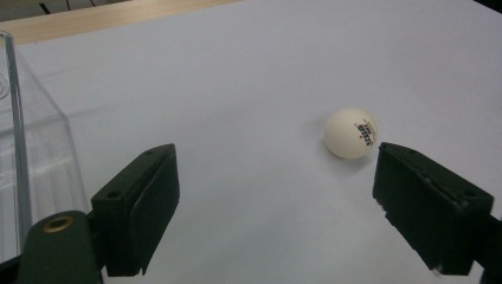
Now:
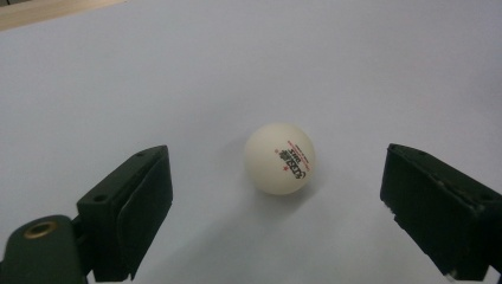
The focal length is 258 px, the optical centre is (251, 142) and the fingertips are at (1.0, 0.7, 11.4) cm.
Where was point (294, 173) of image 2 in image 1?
[365, 141]
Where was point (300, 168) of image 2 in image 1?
[370, 138]
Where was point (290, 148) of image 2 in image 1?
[365, 123]
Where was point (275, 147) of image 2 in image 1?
[354, 122]
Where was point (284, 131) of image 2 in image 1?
[359, 112]
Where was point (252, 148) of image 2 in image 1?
[332, 123]
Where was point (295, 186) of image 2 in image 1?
[362, 152]
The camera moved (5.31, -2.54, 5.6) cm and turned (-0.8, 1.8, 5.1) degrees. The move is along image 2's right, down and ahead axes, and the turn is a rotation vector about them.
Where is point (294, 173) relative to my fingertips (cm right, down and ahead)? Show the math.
In image 1: (365, 141)
Lens distortion: small
Without the rotation = (365, 141) rotated by (0.8, -1.8, -5.1) degrees = (355, 128)
Shift in x = 355 - 294 = 61 px
Pixels from centre = 355 - 251 = 104 px
Depth = (focal length * move right - pixels from centre * move ahead) / shift = (258 * 5.31 - 104 * 5.6) / 61 = (1369.98 - 582.4) / 61 = 787.58 / 61 = 12.9 cm
Right of the camera = (x - centre x) * depth / focal length = (294 - 251) * 12.9 / 258 = 2.2 cm
Down from the camera = (y - centre y) * depth / focal length = (173 - 142) * 12.9 / 258 = 1.6 cm
From the fingertips = (right, down, depth) - fingertips = (2.2, 1.6, 12.9) - (1.0, 0.7, 11.4) = (1.2, 0.9, 1.5) cm
Between the fingers? maybe
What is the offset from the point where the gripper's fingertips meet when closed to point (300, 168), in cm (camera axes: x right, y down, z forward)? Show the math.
In image 1: (370, 138)
Lens distortion: small
Without the rotation = (370, 138) rotated by (0.8, -1.8, -5.1) degrees = (359, 124)
Shift in x = 359 - 300 = 59 px
Pixels from centre = 359 - 251 = 108 px
Depth = (focal length * move right - pixels from centre * move ahead) / shift = (258 * 5.31 - 108 * 5.6) / 59 = (1369.98 - 604.8) / 59 = 765.18 / 59 = 13.0 cm
Right of the camera = (x - centre x) * depth / focal length = (300 - 251) * 13.0 / 258 = 2.5 cm
Down from the camera = (y - centre y) * depth / focal length = (168 - 142) * 13.0 / 258 = 1.3 cm
From the fingertips = (right, down, depth) - fingertips = (2.5, 1.3, 13.0) - (1.0, 0.7, 11.4) = (1.5, 0.6, 1.6) cm
Between the fingers? maybe
